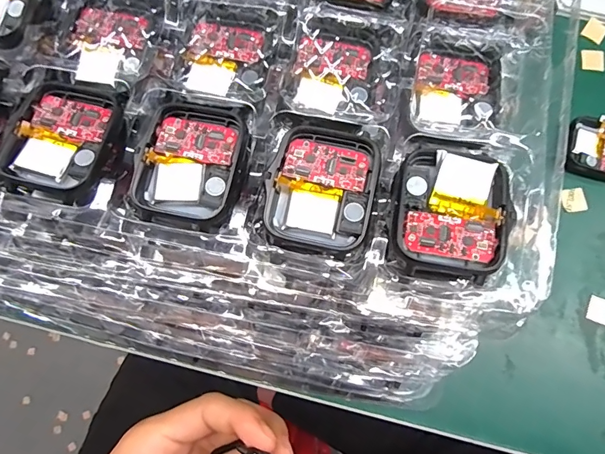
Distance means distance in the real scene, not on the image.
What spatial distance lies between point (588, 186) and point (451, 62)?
168 millimetres

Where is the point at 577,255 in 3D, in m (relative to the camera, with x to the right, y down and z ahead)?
(0.175, 0.018, 0.262)

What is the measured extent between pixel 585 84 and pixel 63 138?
1.056ft

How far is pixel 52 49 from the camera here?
6.77 inches

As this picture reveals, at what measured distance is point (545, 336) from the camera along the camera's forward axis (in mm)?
252

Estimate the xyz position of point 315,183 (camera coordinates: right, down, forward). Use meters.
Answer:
(0.005, -0.016, 0.150)

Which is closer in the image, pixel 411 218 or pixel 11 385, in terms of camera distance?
pixel 411 218

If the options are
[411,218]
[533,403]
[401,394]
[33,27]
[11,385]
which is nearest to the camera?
[411,218]

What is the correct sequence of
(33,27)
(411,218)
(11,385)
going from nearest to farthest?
(411,218) → (33,27) → (11,385)

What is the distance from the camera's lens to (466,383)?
0.809 ft

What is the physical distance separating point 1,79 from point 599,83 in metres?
0.35

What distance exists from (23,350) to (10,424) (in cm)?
15.2

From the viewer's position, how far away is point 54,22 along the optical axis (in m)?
0.17

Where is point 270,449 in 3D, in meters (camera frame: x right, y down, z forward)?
(-0.015, 0.105, 0.193)

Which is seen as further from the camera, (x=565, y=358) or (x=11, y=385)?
(x=11, y=385)

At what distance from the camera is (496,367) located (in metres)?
0.25

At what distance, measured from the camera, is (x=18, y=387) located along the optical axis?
89.5cm

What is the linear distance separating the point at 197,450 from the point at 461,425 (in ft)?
0.50

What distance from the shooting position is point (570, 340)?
25.2 centimetres

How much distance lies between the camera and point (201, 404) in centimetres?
21.1

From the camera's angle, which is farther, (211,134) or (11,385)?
(11,385)

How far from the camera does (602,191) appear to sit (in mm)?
270

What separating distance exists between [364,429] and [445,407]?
1.482 ft
